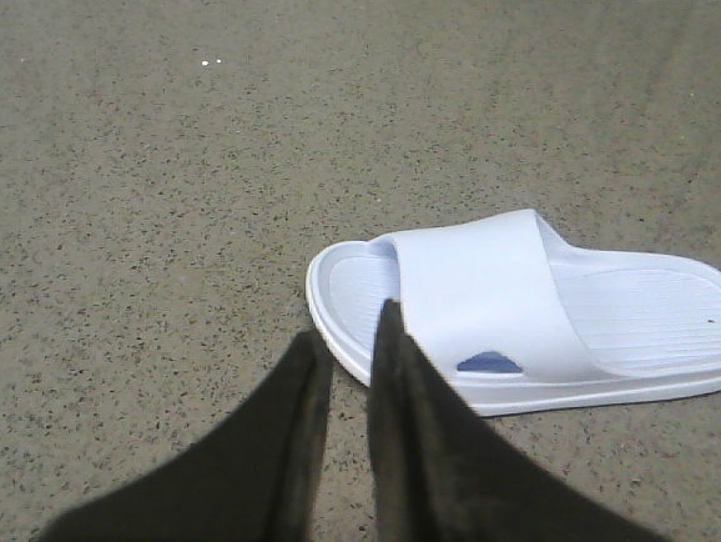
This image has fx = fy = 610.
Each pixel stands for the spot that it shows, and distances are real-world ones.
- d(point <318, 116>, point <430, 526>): 43.2 cm
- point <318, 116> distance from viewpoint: 47.4 cm
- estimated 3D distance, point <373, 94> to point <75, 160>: 23.3 cm
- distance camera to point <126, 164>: 42.4 cm
